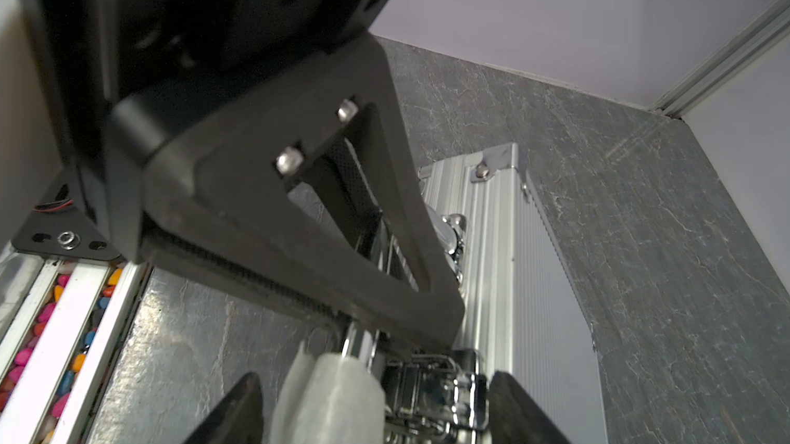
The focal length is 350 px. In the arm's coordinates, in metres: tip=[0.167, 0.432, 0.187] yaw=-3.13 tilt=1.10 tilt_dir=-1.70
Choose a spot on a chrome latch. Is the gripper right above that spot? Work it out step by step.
Chrome latch: pixel (434, 386)
Where the gripper would land: (374, 396)
Error right in the picture ≈ 0.018 m
Error up in the picture ≈ 0.003 m
Picture right, in the arm's axes = (cos(yaw), sin(yaw)) = (cos(-3.13), sin(-3.13)) = (-1.000, -0.012)
Picture up, in the arm's axes = (-sin(yaw), cos(yaw)) = (0.012, -1.000)
Move = error right × picture right + error up × picture up = 0.018 × (-1.000, -0.012) + 0.003 × (0.012, -1.000) = (-0.018, -0.003) m
New position = tip + move = (0.167, 0.432) + (-0.018, -0.003) = (0.149, 0.429) m
Distance to move = √((-0.018)² + (-0.003)²) = 0.018 m
Lined up (within 0.02 m)? 0.018 < 0.02, so yes
